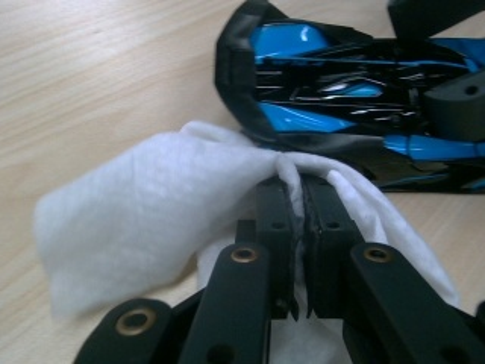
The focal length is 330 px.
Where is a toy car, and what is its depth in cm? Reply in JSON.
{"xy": [326, 87], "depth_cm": 11.2}
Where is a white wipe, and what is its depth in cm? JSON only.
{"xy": [150, 211], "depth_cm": 7.9}
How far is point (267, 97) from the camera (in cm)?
11.1
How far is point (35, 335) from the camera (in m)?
0.091
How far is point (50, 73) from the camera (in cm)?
13.9
